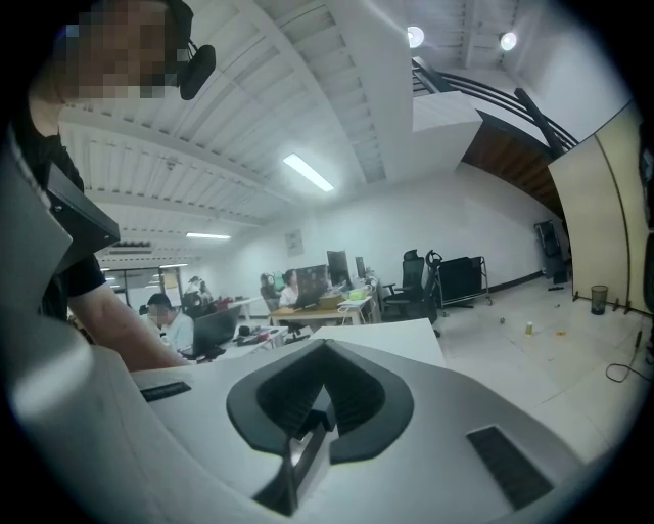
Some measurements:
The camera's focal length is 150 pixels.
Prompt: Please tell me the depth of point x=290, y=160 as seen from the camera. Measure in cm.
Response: 231.7 centimetres.

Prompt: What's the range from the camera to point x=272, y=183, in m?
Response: That's 3.719 metres.

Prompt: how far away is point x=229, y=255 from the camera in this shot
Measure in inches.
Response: Estimated at 261.6 inches.

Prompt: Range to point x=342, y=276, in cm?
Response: It's 250.3 centimetres away.

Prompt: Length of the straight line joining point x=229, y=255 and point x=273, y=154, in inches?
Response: 215.8 inches or so.

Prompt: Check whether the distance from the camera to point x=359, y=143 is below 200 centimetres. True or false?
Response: false

